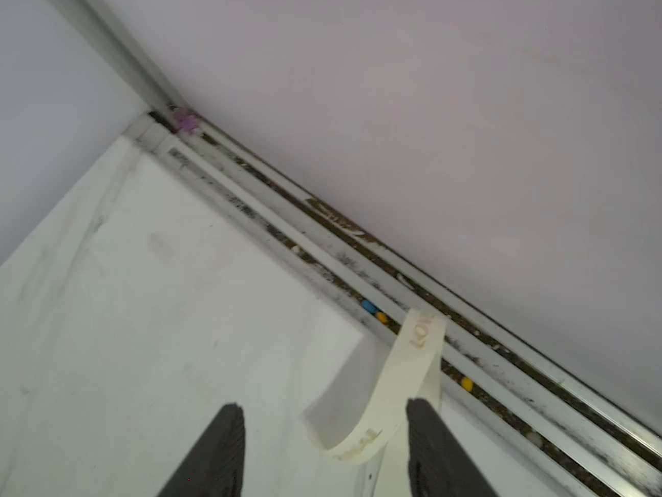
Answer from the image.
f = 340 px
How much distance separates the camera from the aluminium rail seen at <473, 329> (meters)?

0.295 m

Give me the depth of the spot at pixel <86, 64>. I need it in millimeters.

324 mm

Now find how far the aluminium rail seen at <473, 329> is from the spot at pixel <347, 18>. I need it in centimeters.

25.1 cm

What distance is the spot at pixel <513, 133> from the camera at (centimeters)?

11.4 cm

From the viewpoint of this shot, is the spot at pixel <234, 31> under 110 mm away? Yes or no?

No

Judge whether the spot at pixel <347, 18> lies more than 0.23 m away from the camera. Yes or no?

No

